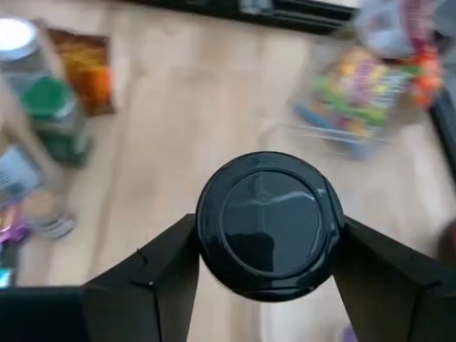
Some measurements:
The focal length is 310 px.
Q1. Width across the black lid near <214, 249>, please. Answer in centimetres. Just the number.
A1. 4.3

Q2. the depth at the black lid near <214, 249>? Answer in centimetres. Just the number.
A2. 8.9

